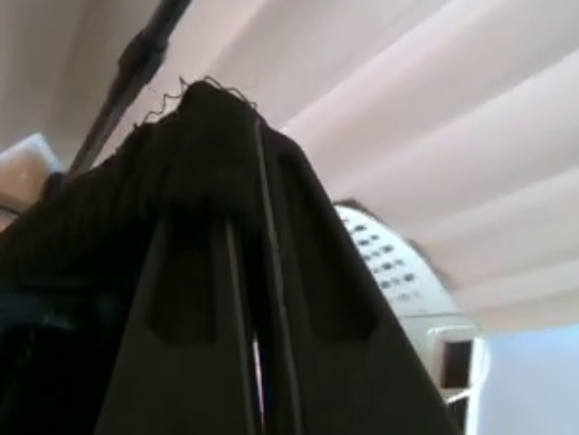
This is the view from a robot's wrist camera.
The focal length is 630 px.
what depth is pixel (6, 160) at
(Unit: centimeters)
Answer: Its depth is about 118.7cm.
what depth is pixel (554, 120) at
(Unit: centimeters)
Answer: Its depth is about 77.1cm.
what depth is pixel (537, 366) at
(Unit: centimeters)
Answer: Its depth is about 135.1cm.
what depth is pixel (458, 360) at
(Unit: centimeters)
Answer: Its depth is about 121.9cm.
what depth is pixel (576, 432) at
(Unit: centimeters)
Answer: Its depth is about 123.7cm.
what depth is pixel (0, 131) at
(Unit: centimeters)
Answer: Its depth is about 108.6cm.
